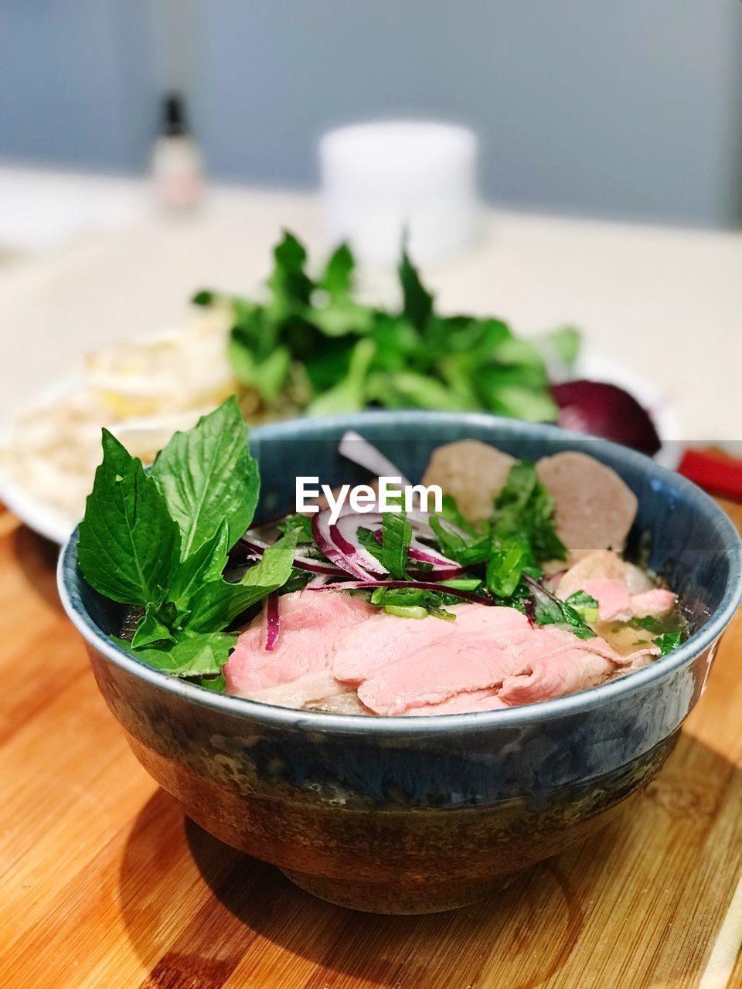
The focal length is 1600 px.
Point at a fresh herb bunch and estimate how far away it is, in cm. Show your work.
Pixel: (380, 348)
Endpoints: (193, 300), (567, 369)
Size in pixels = sqrt((567 - 193)**2 + (369 - 300)**2) = 380 px
True size ~ 16.7 cm
Depth = focal length * true size / size in pixels = 1600 * 16.7 / 380 = 70.3 cm
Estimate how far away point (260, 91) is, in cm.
162.0
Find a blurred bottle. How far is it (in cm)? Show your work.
Pixel: (177, 159)
Endpoints: (172, 93), (180, 208)
Size in pixels = sqrt((180 - 172)**2 + (208 - 93)**2) = 115 px
True size ~ 8.8 cm
Depth = focal length * true size / size in pixels = 1600 * 8.8 / 115 = 122.4 cm
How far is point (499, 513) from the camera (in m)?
0.49
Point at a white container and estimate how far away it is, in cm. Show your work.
Pixel: (401, 188)
Endpoints: (321, 182), (476, 196)
Size in pixels = sqrt((476 - 321)**2 + (196 - 182)**2) = 156 px
True size ~ 9.8 cm
Depth = focal length * true size / size in pixels = 1600 * 9.8 / 156 = 100.5 cm
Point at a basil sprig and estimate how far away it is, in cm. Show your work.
Pixel: (180, 542)
Endpoints: (178, 674), (182, 433)
Size in pixels = sqrt((182 - 178)**2 + (674 - 433)**2) = 241 px
True size ~ 6.6 cm
Depth = focal length * true size / size in pixels = 1600 * 6.6 / 241 = 43.8 cm
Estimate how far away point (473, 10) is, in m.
1.47
